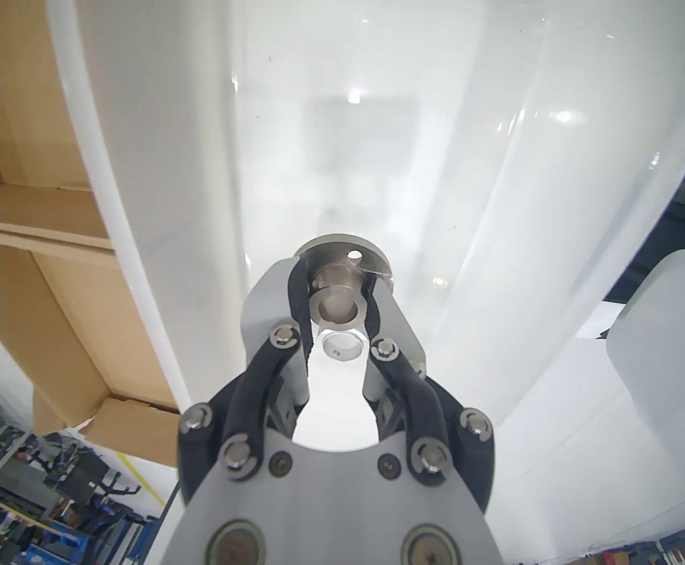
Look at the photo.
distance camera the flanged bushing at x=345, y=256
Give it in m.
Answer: The range from the camera to the flanged bushing at x=345, y=256 is 0.128 m.
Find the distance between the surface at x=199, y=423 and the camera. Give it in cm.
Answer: The surface at x=199, y=423 appears at a camera distance of 7.0 cm.
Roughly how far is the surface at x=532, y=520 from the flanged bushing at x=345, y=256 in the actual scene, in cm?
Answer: The surface at x=532, y=520 and the flanged bushing at x=345, y=256 sit about 311.4 cm from each other.
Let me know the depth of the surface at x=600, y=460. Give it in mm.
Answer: The surface at x=600, y=460 lies at roughly 1413 mm from the camera.
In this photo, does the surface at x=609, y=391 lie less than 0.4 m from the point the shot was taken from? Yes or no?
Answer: no
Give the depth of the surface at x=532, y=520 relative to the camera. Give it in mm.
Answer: The surface at x=532, y=520 lies at roughly 1911 mm from the camera.
